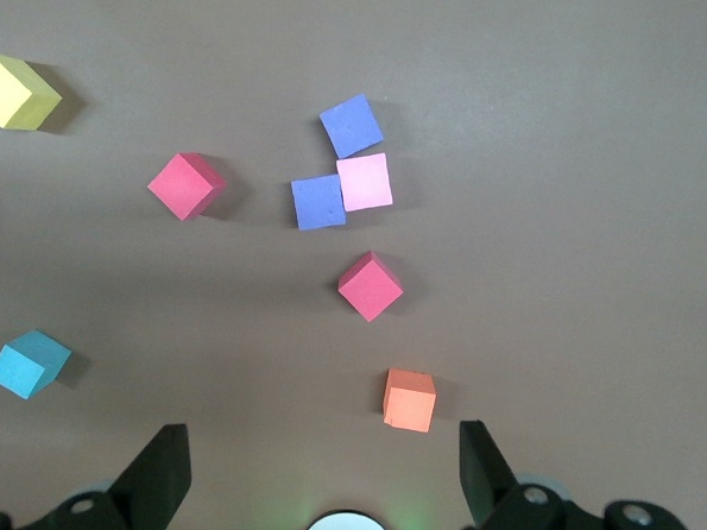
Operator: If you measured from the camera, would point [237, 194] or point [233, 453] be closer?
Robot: point [237, 194]
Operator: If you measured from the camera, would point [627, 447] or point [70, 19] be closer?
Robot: point [70, 19]
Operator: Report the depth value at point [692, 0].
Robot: 0.54 m
